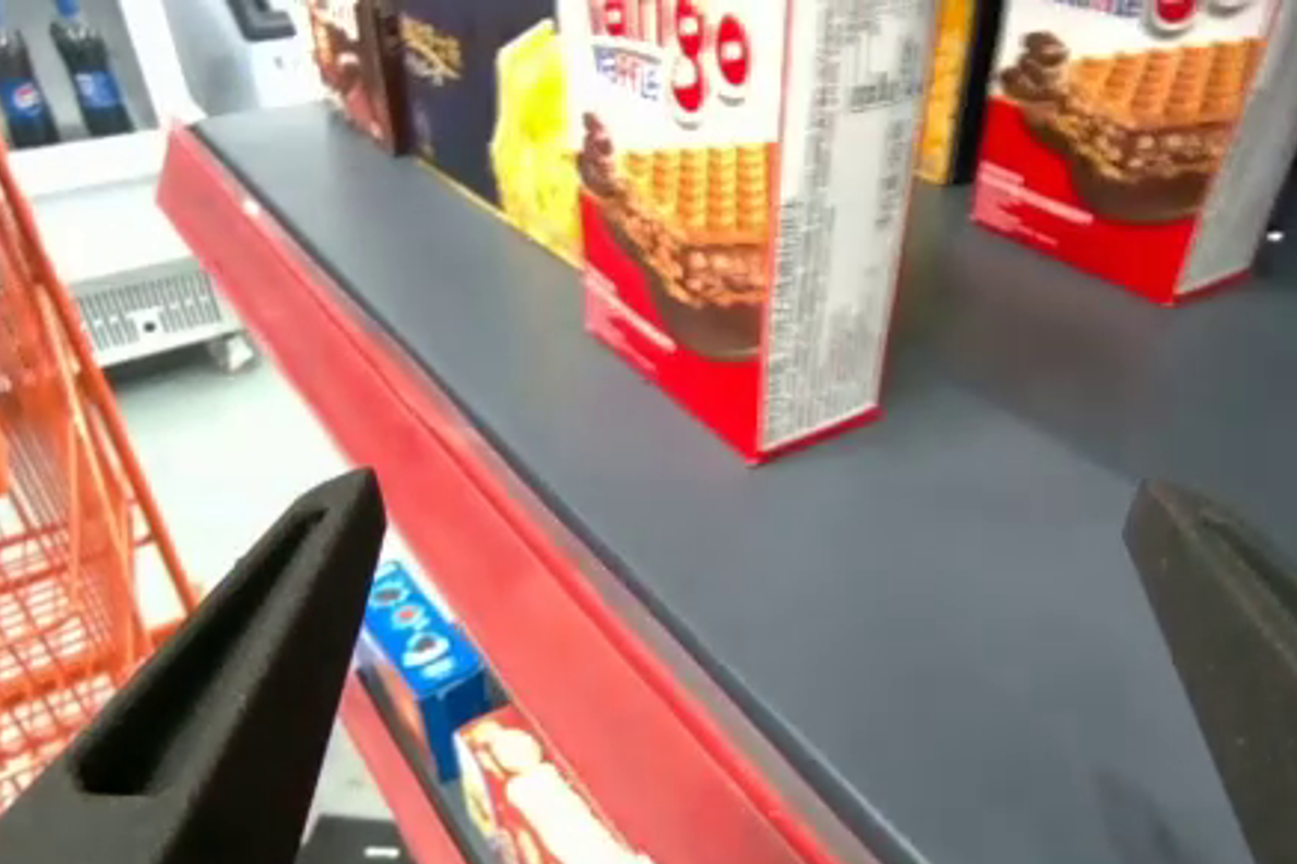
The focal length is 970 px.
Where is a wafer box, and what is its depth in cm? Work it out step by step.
Pixel: (1150, 90)
Edges: (987, 118), (1291, 155)
Apparent size = √((1291 − 987)² + (155 − 118)²) = 306 px
True size ≈ 11.3 cm
Depth = focal length × true size / apparent size = 970 × 11.3 / 306 = 35.8 cm
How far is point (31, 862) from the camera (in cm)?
6.9
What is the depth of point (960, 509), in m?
0.254
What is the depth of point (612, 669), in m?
0.235
